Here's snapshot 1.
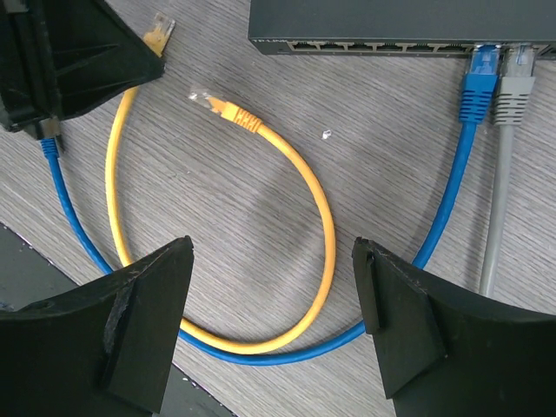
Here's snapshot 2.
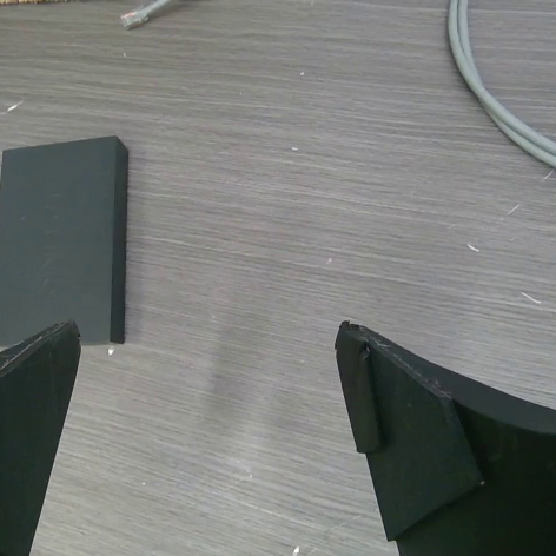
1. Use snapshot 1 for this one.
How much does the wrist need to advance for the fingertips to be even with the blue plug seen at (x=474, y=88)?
62 mm.
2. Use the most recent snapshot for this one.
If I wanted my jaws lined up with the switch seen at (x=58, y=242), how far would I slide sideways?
116 mm left.
